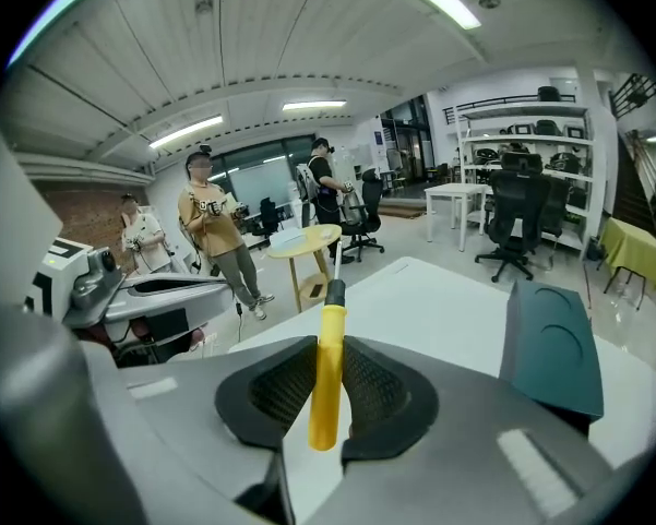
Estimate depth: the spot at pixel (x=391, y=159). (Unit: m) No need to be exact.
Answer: about 4.9 meters
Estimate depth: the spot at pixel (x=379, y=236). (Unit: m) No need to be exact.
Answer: about 2.8 meters
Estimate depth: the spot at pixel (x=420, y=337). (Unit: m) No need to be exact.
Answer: about 0.3 meters
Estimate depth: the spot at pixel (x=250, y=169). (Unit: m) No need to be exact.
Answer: about 3.9 meters
